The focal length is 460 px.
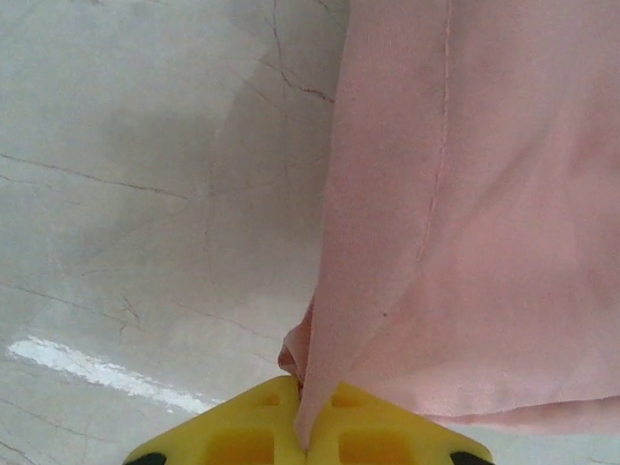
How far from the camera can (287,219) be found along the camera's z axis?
153mm

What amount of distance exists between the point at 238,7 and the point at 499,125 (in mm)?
92

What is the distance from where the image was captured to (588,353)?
18.8 centimetres

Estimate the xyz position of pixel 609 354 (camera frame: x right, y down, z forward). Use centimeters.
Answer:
(12.6, 5.1, 19.1)

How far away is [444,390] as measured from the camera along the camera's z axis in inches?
6.63

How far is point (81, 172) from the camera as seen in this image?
0.132 metres

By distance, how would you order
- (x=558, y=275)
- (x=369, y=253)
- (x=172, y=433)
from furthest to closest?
(x=558, y=275) > (x=369, y=253) > (x=172, y=433)

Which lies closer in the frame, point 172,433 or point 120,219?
point 172,433

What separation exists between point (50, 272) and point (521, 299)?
16.5cm

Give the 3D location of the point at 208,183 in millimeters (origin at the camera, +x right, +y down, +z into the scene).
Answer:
(-32, -16, 143)

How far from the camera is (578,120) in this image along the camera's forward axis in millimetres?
171

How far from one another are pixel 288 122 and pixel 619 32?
132mm

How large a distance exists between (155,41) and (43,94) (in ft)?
0.115

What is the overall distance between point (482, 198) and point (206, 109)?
0.097m

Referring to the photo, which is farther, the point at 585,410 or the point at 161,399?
the point at 585,410

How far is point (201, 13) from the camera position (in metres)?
0.134

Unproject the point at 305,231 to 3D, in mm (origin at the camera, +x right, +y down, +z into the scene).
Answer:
(-1, 0, 156)

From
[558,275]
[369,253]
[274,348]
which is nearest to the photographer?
[369,253]

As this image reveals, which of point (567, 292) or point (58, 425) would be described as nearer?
point (58, 425)

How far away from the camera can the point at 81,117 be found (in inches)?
5.09

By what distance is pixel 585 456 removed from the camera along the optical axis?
0.710ft

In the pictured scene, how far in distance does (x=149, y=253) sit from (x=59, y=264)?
2.6 cm

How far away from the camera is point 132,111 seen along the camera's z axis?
133 mm
